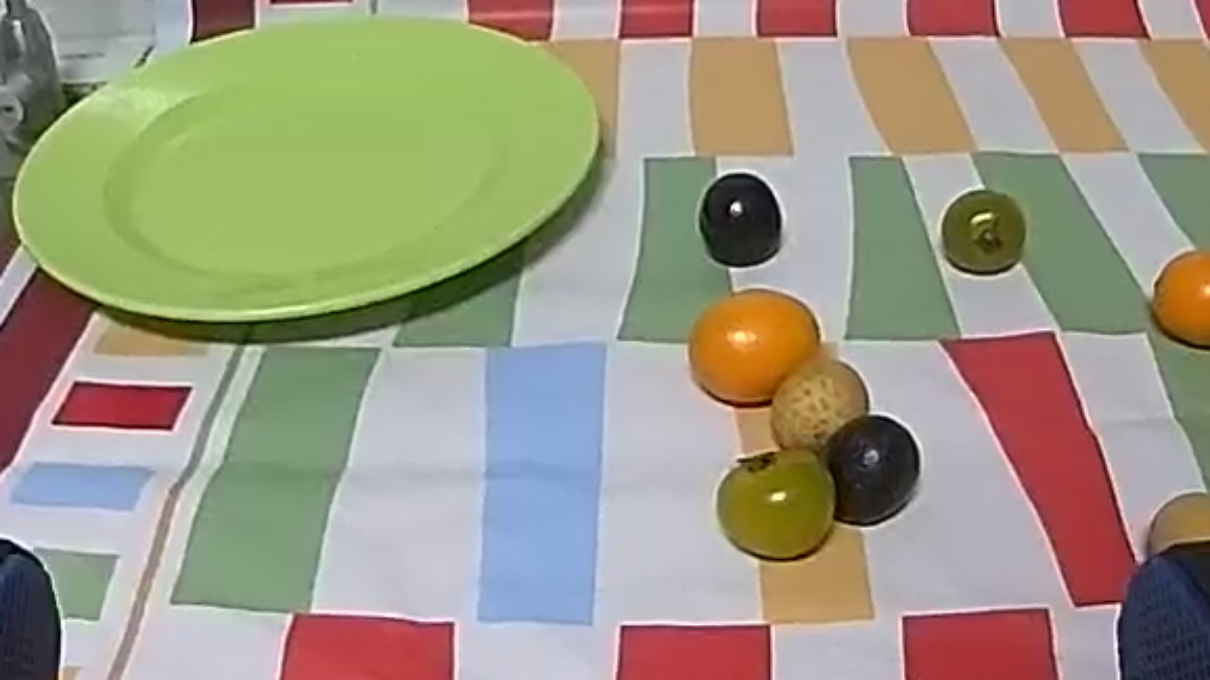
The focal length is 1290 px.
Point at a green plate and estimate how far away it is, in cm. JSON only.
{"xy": [312, 172], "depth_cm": 47.8}
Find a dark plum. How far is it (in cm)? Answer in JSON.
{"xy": [742, 214], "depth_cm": 41.5}
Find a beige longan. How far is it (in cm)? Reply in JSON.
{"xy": [819, 398], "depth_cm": 33.3}
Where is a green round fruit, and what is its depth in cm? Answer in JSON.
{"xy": [777, 503], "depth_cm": 30.1}
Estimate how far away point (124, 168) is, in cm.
47.7
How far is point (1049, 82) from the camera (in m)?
0.53
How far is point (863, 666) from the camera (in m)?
0.28
